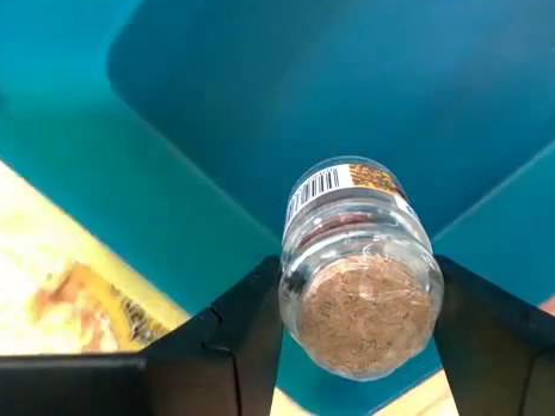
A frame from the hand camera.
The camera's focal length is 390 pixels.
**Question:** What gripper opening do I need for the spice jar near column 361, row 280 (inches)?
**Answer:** Roughly 1.4 inches

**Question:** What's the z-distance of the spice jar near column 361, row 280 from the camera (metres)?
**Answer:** Roughly 0.080 metres

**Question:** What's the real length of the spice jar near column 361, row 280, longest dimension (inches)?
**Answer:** Roughly 2.4 inches

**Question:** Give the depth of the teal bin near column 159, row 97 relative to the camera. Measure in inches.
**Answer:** Roughly 6.9 inches

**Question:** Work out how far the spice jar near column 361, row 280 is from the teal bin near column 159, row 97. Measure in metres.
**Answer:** Roughly 0.143 metres

